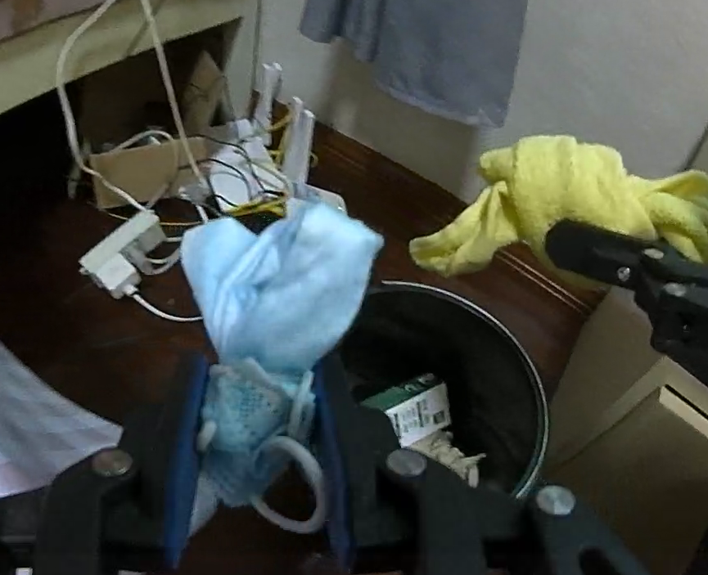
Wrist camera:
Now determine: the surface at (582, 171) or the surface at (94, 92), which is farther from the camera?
The surface at (94, 92)

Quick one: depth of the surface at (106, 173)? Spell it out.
Seven hundred ten millimetres

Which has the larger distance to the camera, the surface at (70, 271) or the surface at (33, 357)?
The surface at (70, 271)

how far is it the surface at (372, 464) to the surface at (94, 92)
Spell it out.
Nine hundred twenty-four millimetres

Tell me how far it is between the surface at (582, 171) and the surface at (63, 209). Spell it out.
Eight hundred sixteen millimetres

